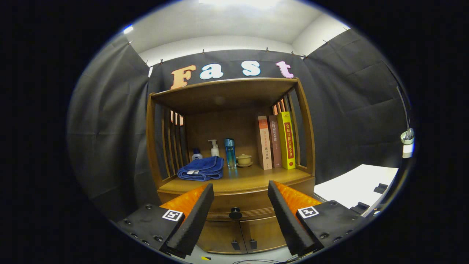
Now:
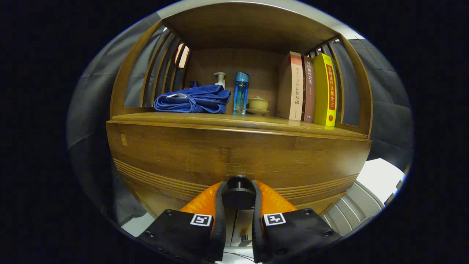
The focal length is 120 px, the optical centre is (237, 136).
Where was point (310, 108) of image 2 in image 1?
[278, 158]
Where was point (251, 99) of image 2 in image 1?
[238, 158]
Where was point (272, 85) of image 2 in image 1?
[252, 138]
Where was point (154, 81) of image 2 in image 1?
[170, 154]
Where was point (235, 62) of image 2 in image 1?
[221, 125]
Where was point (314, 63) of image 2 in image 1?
[277, 121]
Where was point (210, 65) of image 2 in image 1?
[202, 129]
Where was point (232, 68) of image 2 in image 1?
[219, 130]
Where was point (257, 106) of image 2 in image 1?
[243, 162]
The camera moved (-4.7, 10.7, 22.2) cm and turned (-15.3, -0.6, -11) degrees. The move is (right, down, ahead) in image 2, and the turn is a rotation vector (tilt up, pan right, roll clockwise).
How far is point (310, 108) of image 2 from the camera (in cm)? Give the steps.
In image 1: (278, 158)
Lens distortion: too large to triangulate
Depth by eye ~ 31.5 cm
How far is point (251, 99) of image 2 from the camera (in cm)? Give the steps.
In image 1: (238, 158)
Lens distortion: too large to triangulate
Depth by eye ~ 40.5 cm
